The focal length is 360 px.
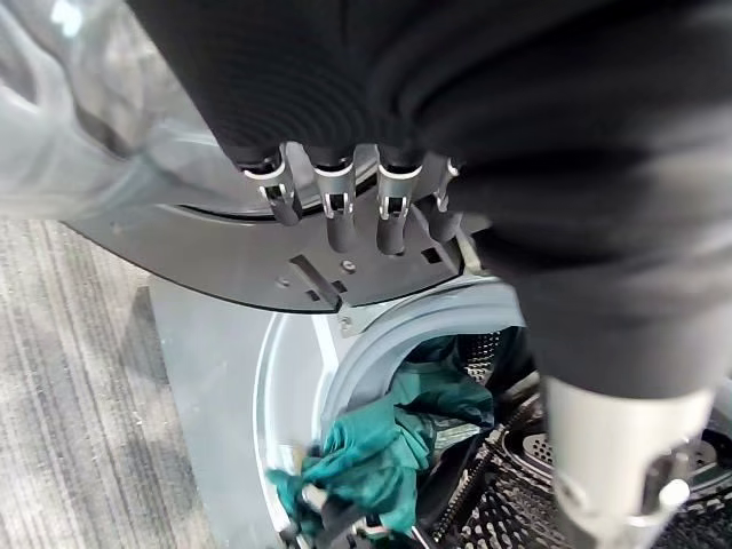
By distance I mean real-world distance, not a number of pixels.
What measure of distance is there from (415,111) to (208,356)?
0.422 m

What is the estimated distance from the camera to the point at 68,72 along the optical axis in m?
0.155

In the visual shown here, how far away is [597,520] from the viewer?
8.4 centimetres

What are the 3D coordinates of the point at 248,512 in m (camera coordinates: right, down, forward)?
(-0.148, 0.256, 0.421)

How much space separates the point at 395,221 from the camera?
0.521 ft

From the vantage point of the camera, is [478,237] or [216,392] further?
[216,392]

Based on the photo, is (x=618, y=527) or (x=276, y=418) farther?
(x=276, y=418)

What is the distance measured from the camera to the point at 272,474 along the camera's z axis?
1.134ft

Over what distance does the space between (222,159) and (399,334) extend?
0.541 feet

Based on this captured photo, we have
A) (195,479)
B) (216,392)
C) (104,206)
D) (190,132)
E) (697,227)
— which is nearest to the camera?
(697,227)

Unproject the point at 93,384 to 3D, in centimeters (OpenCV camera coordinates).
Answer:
(-34.6, 11.0, 43.8)

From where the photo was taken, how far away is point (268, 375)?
365 millimetres

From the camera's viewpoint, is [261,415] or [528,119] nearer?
[528,119]

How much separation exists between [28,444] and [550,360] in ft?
1.779

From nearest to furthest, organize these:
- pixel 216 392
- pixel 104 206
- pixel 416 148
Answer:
pixel 416 148 < pixel 104 206 < pixel 216 392

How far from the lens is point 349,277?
23.3 cm

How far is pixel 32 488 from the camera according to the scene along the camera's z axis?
382 millimetres

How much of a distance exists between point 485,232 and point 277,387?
328mm

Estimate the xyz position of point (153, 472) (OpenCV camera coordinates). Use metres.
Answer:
(-0.288, 0.231, 0.465)

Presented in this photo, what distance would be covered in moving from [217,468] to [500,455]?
0.455 meters

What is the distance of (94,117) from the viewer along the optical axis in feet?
0.559

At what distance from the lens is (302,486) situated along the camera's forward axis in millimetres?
318

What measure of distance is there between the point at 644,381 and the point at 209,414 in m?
0.464
